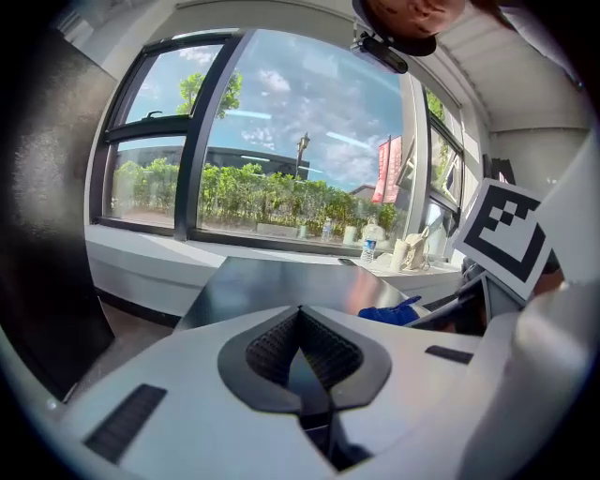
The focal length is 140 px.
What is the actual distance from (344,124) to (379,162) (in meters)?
0.389

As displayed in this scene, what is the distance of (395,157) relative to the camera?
0.951 m

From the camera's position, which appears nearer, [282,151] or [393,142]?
[282,151]

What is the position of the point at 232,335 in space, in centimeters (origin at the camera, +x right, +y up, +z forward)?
(-3.5, -5.1, 6.3)

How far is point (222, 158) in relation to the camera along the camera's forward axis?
715 mm

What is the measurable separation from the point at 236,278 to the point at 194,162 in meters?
0.712

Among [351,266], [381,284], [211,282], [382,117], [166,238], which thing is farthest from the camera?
[382,117]

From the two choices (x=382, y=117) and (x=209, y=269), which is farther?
(x=382, y=117)

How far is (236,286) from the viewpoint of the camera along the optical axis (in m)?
0.236

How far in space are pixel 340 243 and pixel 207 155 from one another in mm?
1047

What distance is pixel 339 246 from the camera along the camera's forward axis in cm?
95.2

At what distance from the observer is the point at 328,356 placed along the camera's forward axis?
0.072 m

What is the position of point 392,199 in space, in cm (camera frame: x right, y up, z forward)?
(77.3, 33.1, 102.8)

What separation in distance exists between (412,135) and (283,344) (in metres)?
1.738

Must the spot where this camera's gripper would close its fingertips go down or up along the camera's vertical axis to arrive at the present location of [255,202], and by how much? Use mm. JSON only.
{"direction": "up", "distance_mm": 277}

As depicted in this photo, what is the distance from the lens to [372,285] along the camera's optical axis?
0.325 metres

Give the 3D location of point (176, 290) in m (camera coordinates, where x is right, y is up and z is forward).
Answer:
(-0.504, -0.212, 0.462)

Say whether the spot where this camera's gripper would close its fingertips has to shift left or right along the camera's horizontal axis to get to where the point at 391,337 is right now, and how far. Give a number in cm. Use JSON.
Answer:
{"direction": "right", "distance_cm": 4.1}

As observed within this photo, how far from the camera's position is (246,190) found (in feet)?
2.597

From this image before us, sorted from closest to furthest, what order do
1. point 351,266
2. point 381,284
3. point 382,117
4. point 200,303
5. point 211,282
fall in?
1. point 200,303
2. point 211,282
3. point 381,284
4. point 351,266
5. point 382,117

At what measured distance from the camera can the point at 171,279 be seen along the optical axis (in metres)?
0.445

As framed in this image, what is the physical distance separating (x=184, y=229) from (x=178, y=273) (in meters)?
0.298

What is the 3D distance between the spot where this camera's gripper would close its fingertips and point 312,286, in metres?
0.184

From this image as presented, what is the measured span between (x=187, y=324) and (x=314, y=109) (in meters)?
1.170

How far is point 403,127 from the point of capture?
0.904 meters

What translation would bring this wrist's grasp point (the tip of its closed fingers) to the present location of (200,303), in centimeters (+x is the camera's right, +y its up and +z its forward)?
(-15.0, -3.9, 6.1)

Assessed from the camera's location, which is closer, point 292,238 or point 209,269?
point 209,269
